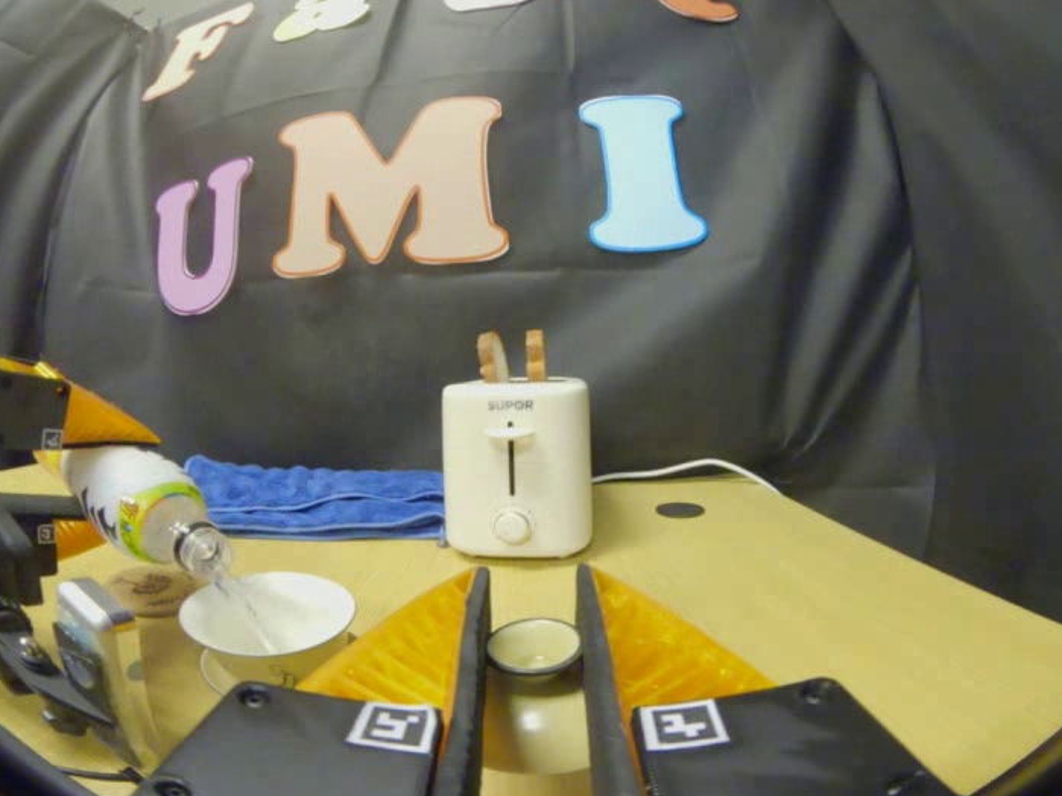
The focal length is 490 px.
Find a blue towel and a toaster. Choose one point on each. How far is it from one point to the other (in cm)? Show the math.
Blue towel: pixel (316, 497), depth ≈ 51.6 cm
Toaster: pixel (517, 467), depth ≈ 41.9 cm
Difference in the image plane ≈ 25.4 cm
Depth difference = 51.6 − 41.9 = 9.7 cm
Straight-line distance = √(difference in the image plane² + depth difference²) = √(25.4² + 9.7²) = 27.2 cm
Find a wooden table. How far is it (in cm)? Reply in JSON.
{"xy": [856, 623], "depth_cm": 24.6}
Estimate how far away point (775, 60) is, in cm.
67.6
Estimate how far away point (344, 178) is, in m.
0.723
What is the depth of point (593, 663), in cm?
9.1
